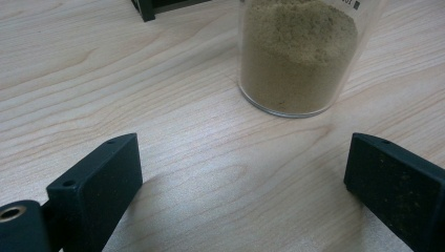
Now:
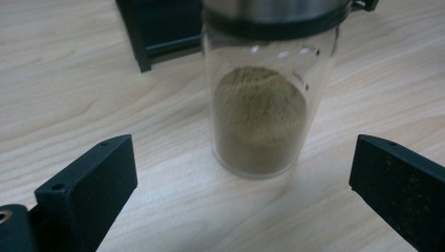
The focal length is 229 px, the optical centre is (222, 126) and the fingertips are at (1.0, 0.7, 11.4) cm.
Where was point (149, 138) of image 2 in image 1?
[163, 83]
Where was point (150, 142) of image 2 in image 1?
[165, 87]
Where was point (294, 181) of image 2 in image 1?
[338, 119]
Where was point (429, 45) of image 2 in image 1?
out of view
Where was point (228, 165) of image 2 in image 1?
[261, 105]
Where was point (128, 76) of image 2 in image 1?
[129, 25]
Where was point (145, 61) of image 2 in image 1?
[149, 10]
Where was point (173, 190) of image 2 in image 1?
[201, 134]
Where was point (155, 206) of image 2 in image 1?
[183, 151]
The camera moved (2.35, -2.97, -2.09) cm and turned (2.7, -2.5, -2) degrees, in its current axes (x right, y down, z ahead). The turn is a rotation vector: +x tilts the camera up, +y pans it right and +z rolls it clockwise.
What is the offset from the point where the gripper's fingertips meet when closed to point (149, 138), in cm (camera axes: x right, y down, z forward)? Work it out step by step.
Same point in image 1: (163, 83)
Lens distortion: small
Without the rotation = (163, 83) rotated by (-2.7, 2.5, 2) degrees = (175, 93)
Parallax in y = 93 − 138 = -45 px
Pixels from centre = 93 − 126 = -33 px
Depth = (focal length × move down − pixels from centre × move ahead) ÷ parallax = (229 × (-2.97) − (-33) × (-2.09)) ÷ (-45) = (-680.13 − 68.97) ÷ (-45) = -749.1 ÷ (-45) = 16.6 cm
Right of the camera = (x − centre x) × depth ÷ focal length = (149 − 222) × 16.6 ÷ 229 = -5.3 cm
Down from the camera = (y − centre y) × depth ÷ focal length = (138 − 126) × 16.6 ÷ 229 = 0.9 cm
Offset = (right, down, depth) − fingertips = (-5.3, 0.9, 16.6) − (1.0, 0.7, 11.4) = (-6.3, 0.2, 5.2) cm
Between the fingers? no
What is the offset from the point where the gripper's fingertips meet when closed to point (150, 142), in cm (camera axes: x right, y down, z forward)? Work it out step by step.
Same point in image 1: (165, 87)
Lens distortion: small
Without the rotation = (165, 87) rotated by (-2.7, 2.5, 2) degrees = (177, 97)
Parallax in y = 97 − 142 = -45 px
Pixels from centre = 97 − 126 = -29 px
Depth = (focal length × move down − pixels from centre × move ahead) ÷ parallax = (229 × (-2.97) − (-29) × (-2.09)) ÷ (-45) = (-680.13 − 60.61) ÷ (-45) = -740.74 ÷ (-45) = 16.5 cm
Right of the camera = (x − centre x) × depth ÷ focal length = (150 − 222) × 16.5 ÷ 229 = -5.2 cm
Down from the camera = (y − centre y) × depth ÷ focal length = (142 − 126) × 16.5 ÷ 229 = 1.2 cm
Offset = (right, down, depth) − fingertips = (-5.2, 1.2, 16.5) − (1.0, 0.7, 11.4) = (-6.2, 0.5, 5.1) cm
Between the fingers? no
